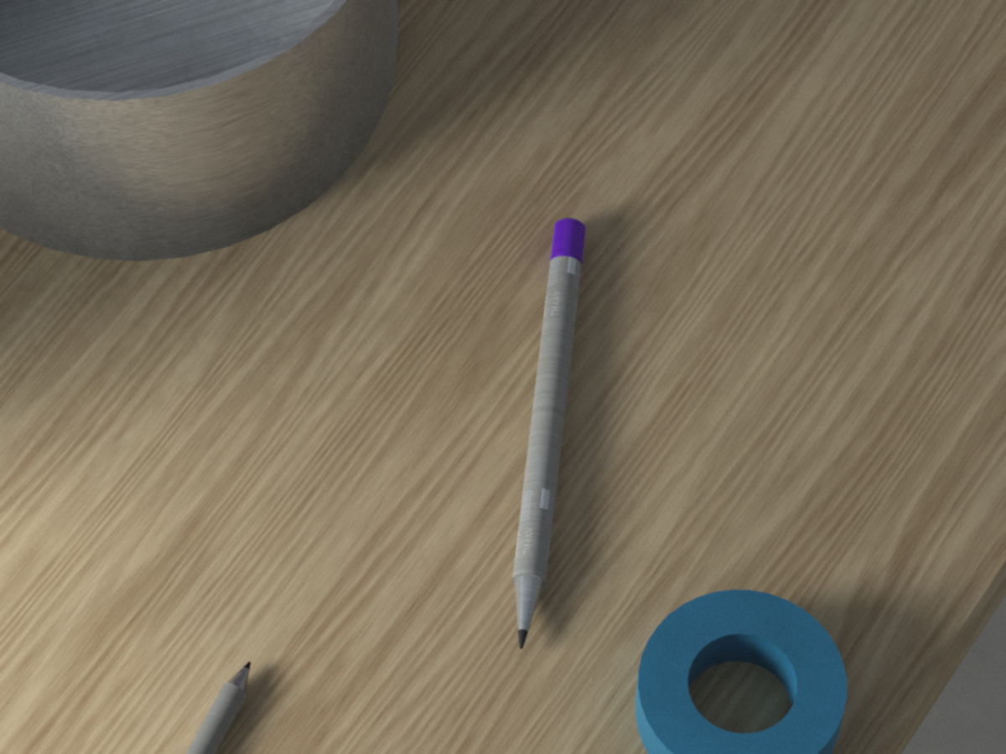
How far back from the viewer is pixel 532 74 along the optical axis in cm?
118.2

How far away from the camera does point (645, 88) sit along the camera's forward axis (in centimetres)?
117.9

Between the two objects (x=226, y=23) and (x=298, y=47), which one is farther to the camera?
(x=226, y=23)

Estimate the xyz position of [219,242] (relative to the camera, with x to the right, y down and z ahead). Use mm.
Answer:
(-90, -43, 1144)

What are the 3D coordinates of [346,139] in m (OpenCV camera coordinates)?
(-0.050, -0.076, 1.146)

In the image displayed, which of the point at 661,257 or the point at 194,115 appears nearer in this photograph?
the point at 194,115

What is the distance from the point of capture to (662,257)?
1.148 m

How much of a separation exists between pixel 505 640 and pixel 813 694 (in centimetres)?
9.5

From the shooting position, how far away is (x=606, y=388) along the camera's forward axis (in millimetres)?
1124

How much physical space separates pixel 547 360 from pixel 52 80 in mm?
193

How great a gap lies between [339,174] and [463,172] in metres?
0.040

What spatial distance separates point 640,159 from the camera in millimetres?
1166

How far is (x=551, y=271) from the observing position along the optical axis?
113.6 centimetres

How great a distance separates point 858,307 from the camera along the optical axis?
3.738 ft

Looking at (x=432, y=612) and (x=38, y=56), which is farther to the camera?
(x=38, y=56)

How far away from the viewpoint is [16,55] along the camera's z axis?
46.39 inches

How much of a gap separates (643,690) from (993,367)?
0.166m

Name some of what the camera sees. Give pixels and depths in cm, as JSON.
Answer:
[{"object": "pen", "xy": [547, 420], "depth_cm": 110.6}]
